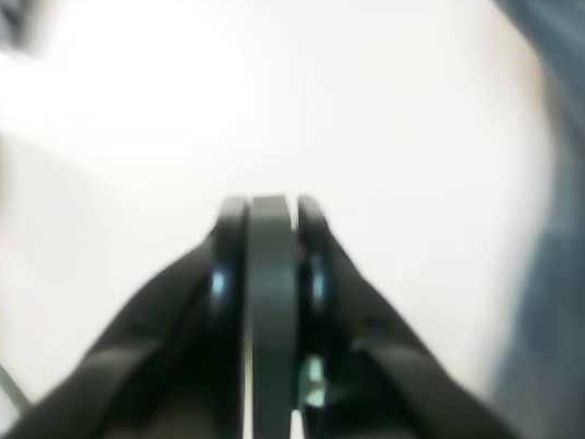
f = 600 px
The surface at [544, 8] has a depth from the camera of 0.189 m.
From where the picture was taken, the surface at [544, 419] is about 0.202 m away.
The distance separating the surface at [10, 135] and the surface at [197, 162] is roughly 0.174 m.
Along the optical axis, the surface at [7, 333] is offset behind the surface at [197, 162] by 0.152 m.
From where the picture was taken, the surface at [408, 269] is about 0.223 m away.
Seen from the camera, the surface at [134, 43] lies at a depth of 0.303 m.
